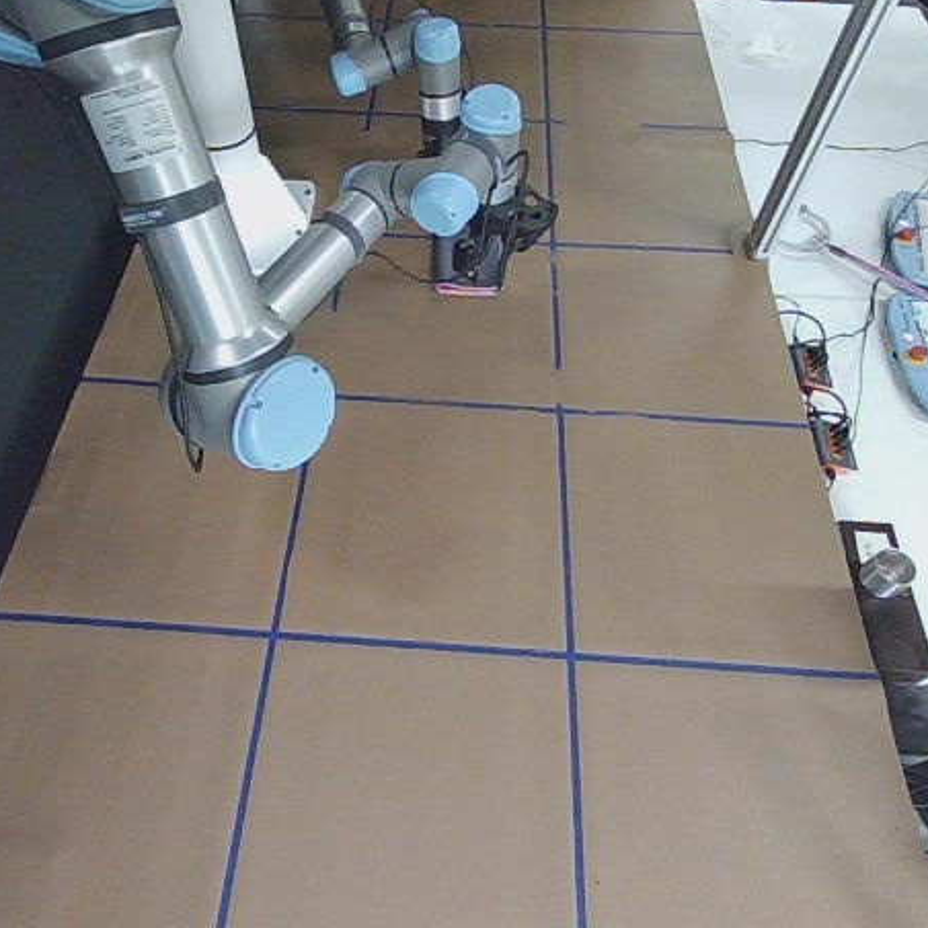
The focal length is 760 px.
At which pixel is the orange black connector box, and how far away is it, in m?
(809, 360), 1.378 m
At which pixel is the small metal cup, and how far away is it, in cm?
(885, 573), 107.8 cm
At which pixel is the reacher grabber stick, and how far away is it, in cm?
(822, 241), 159.5 cm
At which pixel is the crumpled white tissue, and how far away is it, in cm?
(762, 52), 203.7 cm
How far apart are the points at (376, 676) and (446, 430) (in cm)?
40.3
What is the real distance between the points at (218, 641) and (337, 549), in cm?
20.3
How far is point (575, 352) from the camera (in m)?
1.308
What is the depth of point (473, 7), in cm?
198.0
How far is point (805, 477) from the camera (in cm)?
116.3
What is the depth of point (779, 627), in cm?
102.8
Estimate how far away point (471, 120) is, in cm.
94.7
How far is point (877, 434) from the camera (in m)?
1.336
